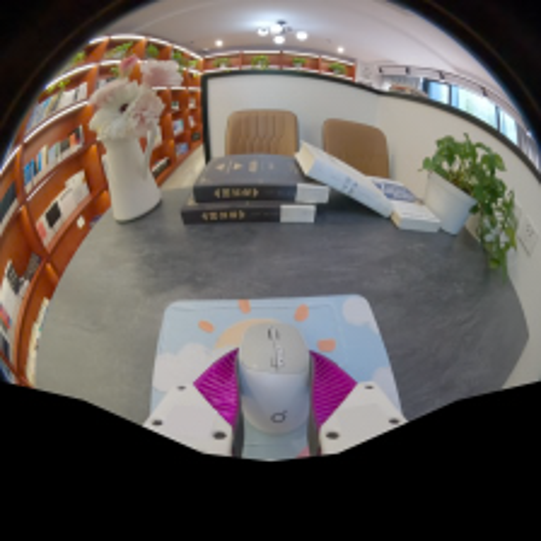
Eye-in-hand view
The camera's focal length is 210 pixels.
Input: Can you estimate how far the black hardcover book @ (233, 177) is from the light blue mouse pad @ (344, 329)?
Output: 11.8 inches
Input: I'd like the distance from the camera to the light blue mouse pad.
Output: 8.7 inches
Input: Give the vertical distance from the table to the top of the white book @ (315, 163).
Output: 4.3 inches
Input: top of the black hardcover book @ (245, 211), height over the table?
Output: 1.2 inches
